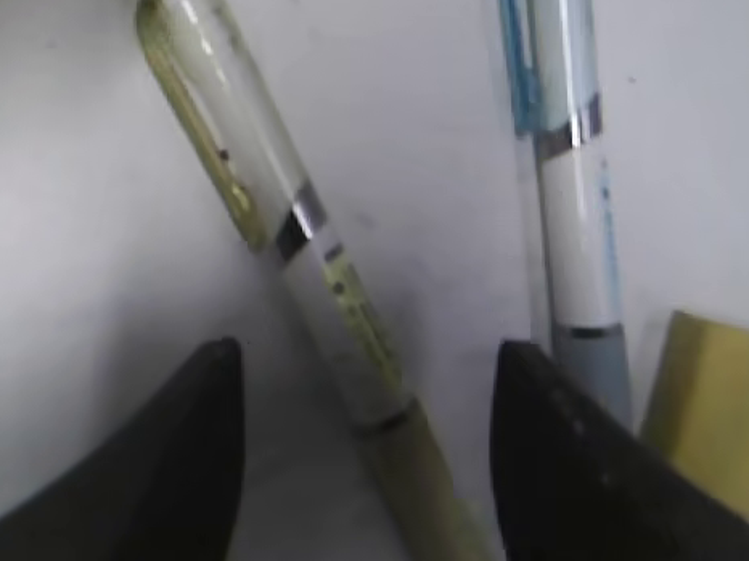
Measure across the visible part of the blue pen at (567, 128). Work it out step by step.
Real size ≈ 1.8 cm
Edge pixels: (514, 134), (602, 125)
Apparent size = √((602 - 514)² + (134 - 125)²) = 88 px
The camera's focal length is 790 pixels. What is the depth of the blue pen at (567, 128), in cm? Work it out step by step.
Distance from the camera = focal length · real size / apparent size = 790 · 1.8 / 88 = 16.2 cm
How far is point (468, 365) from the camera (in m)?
0.148
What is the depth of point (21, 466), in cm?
13.2
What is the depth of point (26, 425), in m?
0.132
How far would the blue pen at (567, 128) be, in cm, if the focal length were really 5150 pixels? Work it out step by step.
Distance from the camera = focal length · real size / apparent size = 5150 · 1.8 / 88 = 105.3 cm
